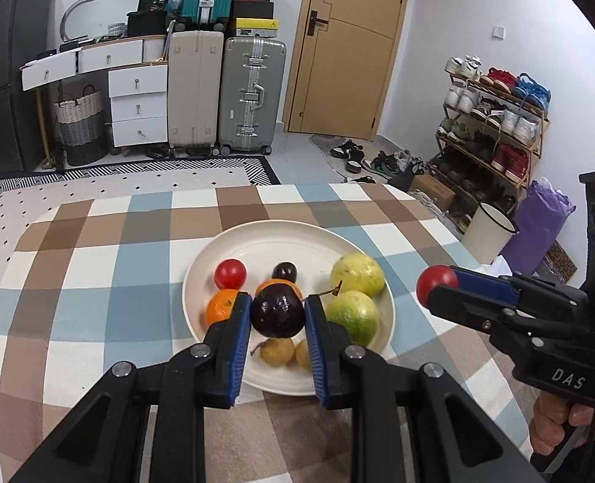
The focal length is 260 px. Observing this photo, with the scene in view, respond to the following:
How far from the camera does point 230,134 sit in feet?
4.841

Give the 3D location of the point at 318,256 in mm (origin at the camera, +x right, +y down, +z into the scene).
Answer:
(25, 18, 304)

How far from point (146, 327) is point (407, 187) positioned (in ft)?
5.468

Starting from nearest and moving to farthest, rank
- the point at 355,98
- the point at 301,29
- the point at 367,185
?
the point at 367,185 < the point at 301,29 < the point at 355,98

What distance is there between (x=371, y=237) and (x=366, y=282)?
14.2 cm

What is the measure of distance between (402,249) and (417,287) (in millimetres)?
224

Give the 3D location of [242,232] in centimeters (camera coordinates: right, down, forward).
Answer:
(-6.1, -1.0, 28.6)

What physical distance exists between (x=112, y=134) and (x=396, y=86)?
2477mm

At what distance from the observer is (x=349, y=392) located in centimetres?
7.0

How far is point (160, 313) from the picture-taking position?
21.4cm

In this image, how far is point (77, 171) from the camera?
1.152 meters

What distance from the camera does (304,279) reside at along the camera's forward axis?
0.278 metres

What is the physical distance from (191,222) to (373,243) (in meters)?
0.247

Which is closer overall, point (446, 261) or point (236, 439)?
point (236, 439)

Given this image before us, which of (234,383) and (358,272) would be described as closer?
(234,383)

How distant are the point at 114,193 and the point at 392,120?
246.7 cm

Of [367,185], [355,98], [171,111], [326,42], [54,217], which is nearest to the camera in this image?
[54,217]

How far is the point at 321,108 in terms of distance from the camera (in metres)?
2.115

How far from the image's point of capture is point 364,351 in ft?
0.273

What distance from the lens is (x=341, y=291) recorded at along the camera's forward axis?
0.788 ft

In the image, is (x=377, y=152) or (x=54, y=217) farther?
(x=377, y=152)

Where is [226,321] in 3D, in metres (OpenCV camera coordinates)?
(-0.029, 0.033, 0.103)

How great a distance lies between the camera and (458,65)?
3.722ft
